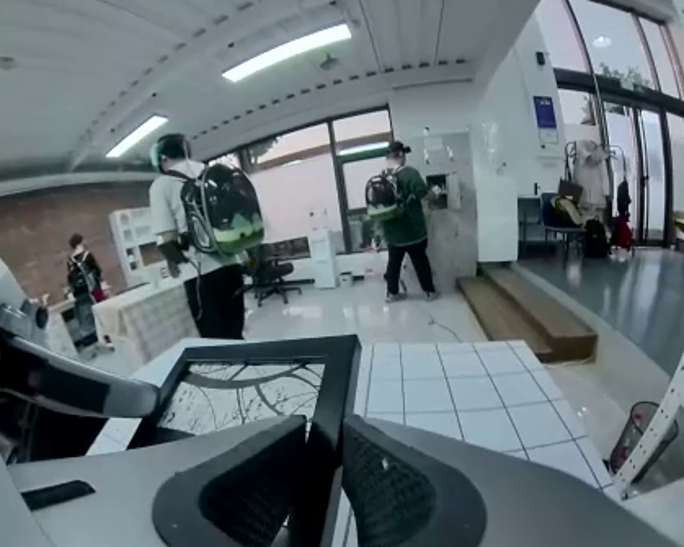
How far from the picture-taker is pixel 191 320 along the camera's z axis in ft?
4.661

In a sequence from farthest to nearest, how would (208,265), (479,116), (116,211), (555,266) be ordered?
(116,211), (479,116), (555,266), (208,265)

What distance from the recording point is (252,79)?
2595 millimetres

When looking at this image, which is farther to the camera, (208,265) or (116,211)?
(116,211)

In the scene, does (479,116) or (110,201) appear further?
(110,201)

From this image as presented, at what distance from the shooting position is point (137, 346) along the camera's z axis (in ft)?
3.499

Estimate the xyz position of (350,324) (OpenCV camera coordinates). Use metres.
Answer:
(0.085, 0.500, 2.405)

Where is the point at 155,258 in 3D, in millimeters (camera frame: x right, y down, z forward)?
(-3447, -340, 3913)

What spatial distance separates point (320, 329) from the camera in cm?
238.1

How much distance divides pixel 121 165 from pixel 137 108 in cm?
157.6

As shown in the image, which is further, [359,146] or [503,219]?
[359,146]

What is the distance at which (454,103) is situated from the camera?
2.916m

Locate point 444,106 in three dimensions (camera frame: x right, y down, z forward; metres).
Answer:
(1.409, -2.289, 2.965)

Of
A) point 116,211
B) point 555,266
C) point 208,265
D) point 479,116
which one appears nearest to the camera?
point 208,265

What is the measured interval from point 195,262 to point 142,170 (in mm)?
4265

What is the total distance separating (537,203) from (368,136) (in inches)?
99.07

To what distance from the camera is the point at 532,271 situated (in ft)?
7.705

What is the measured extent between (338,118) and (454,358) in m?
4.036

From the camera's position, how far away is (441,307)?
245.1cm

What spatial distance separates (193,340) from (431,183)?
120.48 inches

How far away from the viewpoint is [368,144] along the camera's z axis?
3.549 metres

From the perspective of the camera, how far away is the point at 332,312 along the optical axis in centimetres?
274.0

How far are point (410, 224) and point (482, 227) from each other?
110.0 centimetres
